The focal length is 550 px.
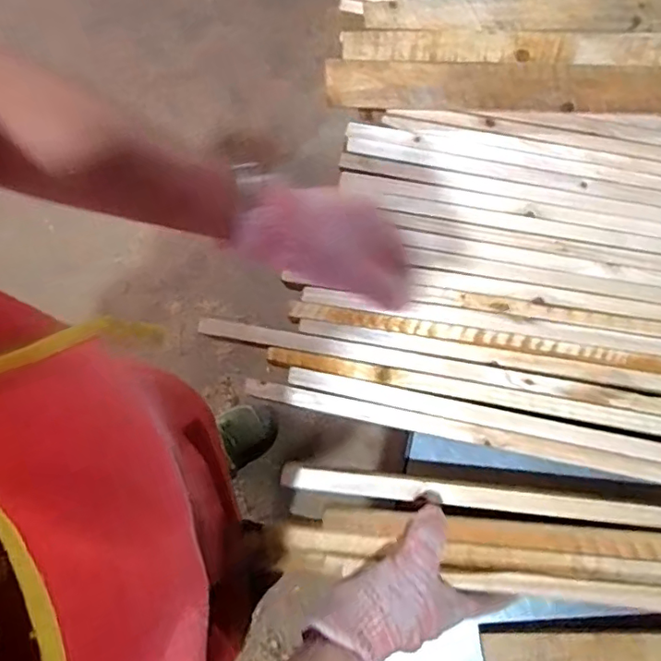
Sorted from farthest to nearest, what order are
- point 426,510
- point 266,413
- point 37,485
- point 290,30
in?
point 290,30 → point 266,413 → point 426,510 → point 37,485

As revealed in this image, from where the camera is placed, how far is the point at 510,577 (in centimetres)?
47.9

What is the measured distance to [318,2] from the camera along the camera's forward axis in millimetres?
1516

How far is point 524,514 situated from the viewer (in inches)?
20.19

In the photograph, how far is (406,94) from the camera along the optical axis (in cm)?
55.1

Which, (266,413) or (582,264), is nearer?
(582,264)

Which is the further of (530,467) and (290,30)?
(290,30)

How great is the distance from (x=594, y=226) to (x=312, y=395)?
13.14 inches

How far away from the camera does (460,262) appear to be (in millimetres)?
545

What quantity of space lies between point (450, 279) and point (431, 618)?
11.58 inches

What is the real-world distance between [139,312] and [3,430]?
1.281 m

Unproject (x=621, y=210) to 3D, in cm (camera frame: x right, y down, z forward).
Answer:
(30.2, -12.5, 54.6)

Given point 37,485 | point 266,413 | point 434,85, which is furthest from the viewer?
point 266,413

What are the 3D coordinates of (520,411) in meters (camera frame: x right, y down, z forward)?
(0.181, 0.075, 0.523)

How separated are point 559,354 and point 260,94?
131.8 cm

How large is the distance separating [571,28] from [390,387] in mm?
446

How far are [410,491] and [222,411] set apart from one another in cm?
87.8

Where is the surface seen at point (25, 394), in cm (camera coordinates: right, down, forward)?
(-11.6, 2.3, 21.7)

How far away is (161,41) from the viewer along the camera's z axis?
1.582m

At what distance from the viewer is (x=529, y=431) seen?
52.1 cm

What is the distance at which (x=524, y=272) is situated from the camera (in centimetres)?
54.2

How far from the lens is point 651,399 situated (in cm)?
52.1
